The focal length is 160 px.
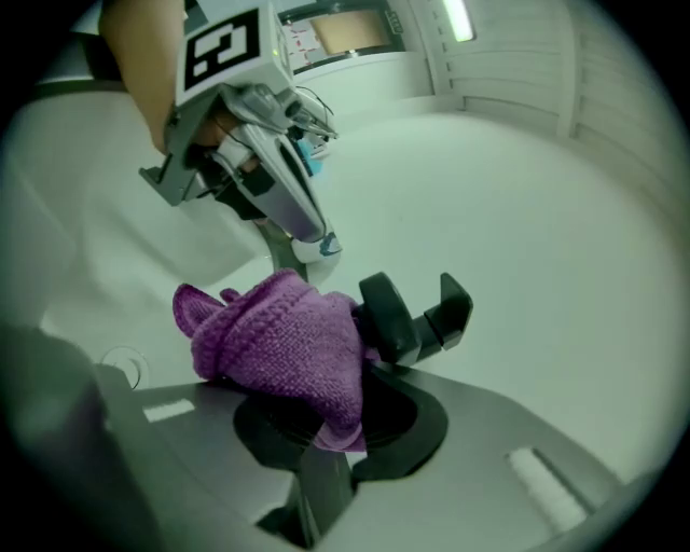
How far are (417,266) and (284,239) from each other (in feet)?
0.847

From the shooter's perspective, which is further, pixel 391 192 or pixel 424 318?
pixel 391 192

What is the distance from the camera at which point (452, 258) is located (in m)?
0.259

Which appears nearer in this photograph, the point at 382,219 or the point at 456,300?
the point at 456,300

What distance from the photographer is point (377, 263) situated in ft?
1.012

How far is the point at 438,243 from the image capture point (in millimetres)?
288

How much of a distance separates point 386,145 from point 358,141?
1.216ft

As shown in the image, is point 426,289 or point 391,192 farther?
point 391,192

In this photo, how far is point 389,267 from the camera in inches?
11.56

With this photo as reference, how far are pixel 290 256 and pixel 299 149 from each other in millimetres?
615

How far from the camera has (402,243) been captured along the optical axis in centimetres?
31.8

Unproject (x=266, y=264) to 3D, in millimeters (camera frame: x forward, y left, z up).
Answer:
(237, 122, 17)

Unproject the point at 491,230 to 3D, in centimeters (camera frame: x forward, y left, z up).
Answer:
(26.1, -29.7, 9.2)

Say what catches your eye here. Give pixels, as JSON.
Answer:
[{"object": "purple cloth", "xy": [284, 336]}, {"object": "faucet", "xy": [390, 320]}]

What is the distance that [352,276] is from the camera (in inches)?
12.26

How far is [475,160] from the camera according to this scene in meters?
0.431

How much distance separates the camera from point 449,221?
30.9 centimetres

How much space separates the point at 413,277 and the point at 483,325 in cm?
13.1
